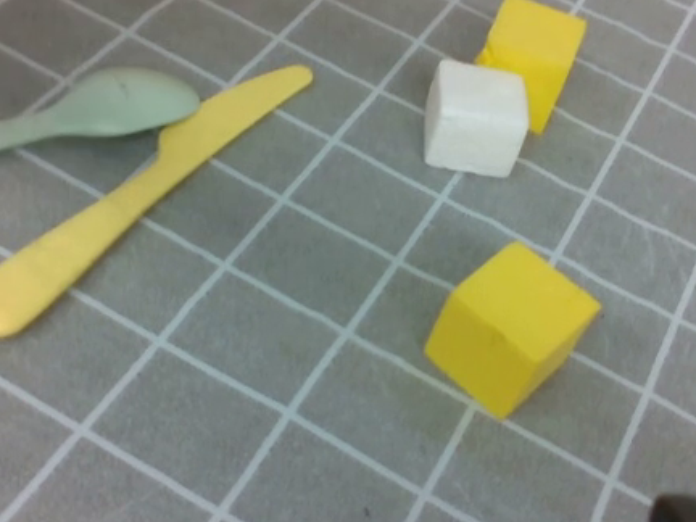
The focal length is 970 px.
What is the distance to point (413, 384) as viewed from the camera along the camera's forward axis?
0.321 meters

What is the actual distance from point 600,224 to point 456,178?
59mm

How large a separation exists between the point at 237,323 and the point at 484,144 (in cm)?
12.2

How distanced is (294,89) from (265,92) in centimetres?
1.3

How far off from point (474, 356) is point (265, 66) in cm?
16.4

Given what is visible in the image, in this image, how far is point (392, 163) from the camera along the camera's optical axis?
38.5cm

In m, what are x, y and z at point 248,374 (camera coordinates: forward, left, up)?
(0.311, 0.032, -0.036)

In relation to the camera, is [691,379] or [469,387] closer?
[469,387]

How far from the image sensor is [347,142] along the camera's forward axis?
1.271 ft

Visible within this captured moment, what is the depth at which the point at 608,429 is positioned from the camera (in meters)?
0.325

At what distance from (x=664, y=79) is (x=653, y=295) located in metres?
0.132

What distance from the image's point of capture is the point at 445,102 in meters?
0.371

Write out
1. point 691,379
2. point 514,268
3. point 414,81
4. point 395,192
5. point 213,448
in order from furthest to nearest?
point 414,81 → point 395,192 → point 691,379 → point 514,268 → point 213,448

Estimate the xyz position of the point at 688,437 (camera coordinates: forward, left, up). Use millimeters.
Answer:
(330, -114, -59)

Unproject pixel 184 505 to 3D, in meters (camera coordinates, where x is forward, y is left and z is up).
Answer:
(0.279, 0.047, -0.071)

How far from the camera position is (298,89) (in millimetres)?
399

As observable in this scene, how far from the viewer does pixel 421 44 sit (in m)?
0.437

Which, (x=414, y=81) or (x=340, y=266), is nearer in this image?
(x=340, y=266)

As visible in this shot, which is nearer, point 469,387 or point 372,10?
point 469,387

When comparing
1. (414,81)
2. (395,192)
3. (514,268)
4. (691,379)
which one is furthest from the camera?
(414,81)

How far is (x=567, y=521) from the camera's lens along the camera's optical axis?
300 millimetres

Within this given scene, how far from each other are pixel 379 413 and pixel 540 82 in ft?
0.524

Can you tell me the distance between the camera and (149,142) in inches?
14.45
